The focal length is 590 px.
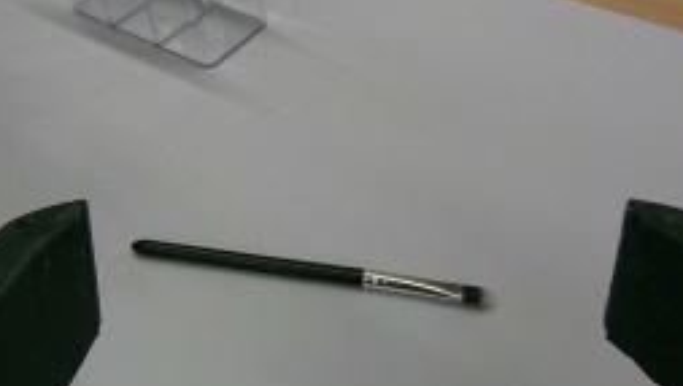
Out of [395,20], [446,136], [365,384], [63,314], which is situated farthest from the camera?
[395,20]

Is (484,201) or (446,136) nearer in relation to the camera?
(484,201)

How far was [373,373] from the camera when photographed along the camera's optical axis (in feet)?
0.73

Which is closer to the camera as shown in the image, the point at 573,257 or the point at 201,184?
the point at 573,257

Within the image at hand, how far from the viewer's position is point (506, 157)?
0.30 m

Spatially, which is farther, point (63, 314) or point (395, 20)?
point (395, 20)

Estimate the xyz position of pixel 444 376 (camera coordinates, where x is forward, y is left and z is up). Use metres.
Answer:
(0.222, -0.038, -0.068)

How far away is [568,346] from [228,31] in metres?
0.24

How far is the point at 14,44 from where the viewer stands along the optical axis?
35.6 centimetres

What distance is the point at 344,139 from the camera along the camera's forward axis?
0.996 feet

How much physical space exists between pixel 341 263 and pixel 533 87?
160mm

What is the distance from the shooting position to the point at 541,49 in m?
0.36

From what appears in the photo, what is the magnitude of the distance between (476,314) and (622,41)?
0.22m

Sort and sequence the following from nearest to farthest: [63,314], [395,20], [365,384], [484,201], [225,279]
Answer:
[63,314] < [365,384] < [225,279] < [484,201] < [395,20]

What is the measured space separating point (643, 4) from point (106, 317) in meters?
0.41

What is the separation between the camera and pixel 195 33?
0.33 meters

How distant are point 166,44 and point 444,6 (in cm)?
17.9

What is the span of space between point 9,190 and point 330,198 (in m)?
0.16

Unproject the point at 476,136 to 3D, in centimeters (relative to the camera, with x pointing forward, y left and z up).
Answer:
(30.7, -6.9, 2.9)

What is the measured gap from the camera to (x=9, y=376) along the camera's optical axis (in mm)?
66

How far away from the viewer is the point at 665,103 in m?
0.33

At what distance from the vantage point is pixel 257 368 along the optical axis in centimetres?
22.1

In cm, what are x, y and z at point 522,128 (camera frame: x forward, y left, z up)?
(31.2, -9.3, 3.4)
